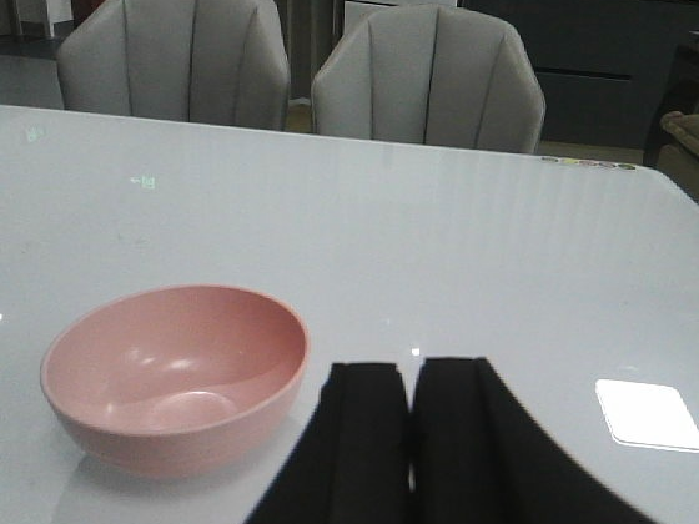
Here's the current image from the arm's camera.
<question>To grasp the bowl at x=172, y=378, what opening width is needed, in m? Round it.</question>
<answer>Something like 0.12m.</answer>
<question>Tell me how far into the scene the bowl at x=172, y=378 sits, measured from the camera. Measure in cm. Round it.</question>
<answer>Roughly 38cm.</answer>
